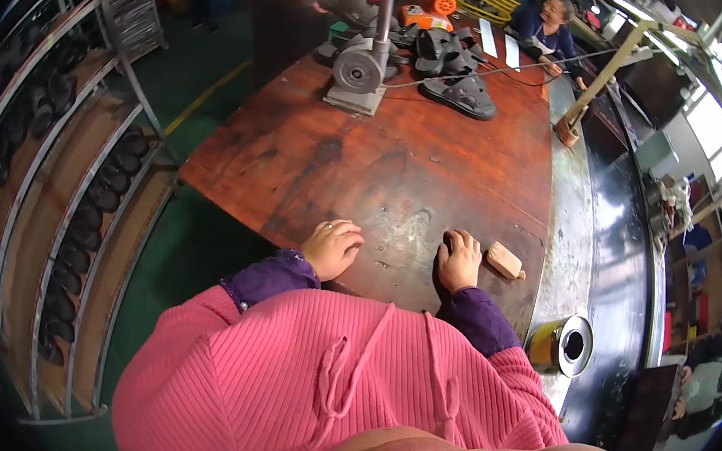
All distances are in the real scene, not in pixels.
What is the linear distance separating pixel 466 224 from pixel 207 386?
58.1cm

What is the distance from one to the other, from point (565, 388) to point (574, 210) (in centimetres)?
55.5

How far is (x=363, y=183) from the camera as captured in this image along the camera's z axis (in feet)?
1.931

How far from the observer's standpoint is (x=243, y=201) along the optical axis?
52.0cm

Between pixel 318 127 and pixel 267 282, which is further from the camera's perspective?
pixel 318 127

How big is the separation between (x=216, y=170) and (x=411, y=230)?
0.453m

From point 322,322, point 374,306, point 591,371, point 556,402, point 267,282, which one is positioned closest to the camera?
point 322,322

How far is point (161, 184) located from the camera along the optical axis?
1.022m

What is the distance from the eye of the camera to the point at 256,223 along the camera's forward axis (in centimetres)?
50.8

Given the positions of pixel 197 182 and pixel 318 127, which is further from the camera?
pixel 318 127

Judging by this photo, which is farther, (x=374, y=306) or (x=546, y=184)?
(x=546, y=184)

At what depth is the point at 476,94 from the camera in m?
0.700

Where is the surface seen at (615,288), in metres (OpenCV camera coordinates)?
(0.926, 0.256, 0.629)

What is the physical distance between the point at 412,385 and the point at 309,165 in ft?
1.615

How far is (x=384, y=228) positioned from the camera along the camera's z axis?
22.04 inches

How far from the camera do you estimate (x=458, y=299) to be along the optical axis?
0.457 metres

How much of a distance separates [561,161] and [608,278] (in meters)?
0.472

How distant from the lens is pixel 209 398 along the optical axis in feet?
0.458

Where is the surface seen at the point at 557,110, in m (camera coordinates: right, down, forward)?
(0.883, -0.503, 0.886)

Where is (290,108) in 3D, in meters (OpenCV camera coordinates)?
(-0.185, -0.299, 0.633)

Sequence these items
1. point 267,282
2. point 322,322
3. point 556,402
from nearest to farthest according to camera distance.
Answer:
1. point 322,322
2. point 267,282
3. point 556,402

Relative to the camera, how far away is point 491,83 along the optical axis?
83.4 cm

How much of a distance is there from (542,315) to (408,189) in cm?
46.7
